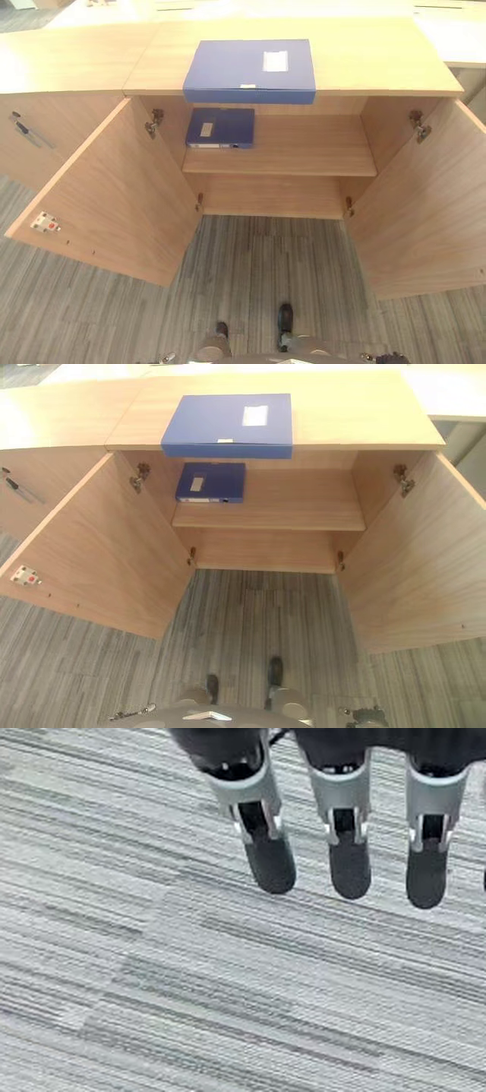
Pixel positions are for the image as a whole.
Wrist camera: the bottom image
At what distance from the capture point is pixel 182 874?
70.4cm

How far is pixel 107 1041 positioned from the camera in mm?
580

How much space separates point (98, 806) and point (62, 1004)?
293 mm

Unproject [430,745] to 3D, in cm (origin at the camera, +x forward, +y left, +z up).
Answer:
(8.3, -2.9, 2.6)

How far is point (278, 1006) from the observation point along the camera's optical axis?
1.903 ft

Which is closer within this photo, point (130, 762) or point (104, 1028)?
point (104, 1028)

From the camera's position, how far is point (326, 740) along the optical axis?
0.290 feet

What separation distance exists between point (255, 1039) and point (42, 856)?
0.37 meters

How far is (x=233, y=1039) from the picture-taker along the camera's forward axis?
1.843 feet

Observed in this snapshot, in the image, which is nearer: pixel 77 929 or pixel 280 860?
pixel 280 860

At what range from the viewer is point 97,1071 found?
0.56 meters

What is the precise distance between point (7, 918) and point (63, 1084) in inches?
9.07

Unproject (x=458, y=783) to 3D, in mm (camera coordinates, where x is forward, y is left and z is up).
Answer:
(140, -57, 34)

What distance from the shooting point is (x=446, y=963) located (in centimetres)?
58.8

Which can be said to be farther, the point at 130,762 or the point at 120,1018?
the point at 130,762

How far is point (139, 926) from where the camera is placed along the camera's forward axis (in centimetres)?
66.4

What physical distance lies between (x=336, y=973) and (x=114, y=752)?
1.550ft
